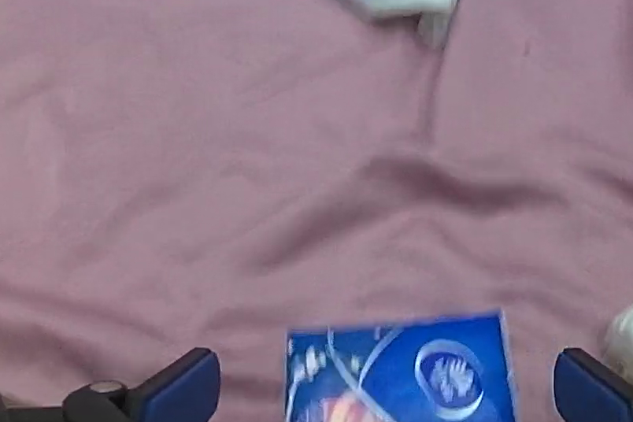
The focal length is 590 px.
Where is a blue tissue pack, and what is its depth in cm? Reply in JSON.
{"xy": [393, 403], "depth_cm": 16.7}
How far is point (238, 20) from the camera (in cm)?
28.8
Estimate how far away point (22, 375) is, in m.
0.19
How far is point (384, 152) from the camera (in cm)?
22.7
